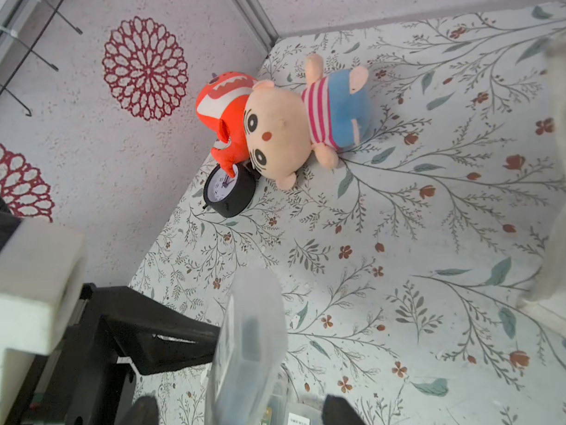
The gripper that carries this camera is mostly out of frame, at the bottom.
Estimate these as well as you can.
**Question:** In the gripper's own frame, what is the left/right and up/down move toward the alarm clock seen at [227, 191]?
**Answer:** Left by 0.026 m, down by 0.075 m.

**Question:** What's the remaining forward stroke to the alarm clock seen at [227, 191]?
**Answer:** Approx. 0.425 m.

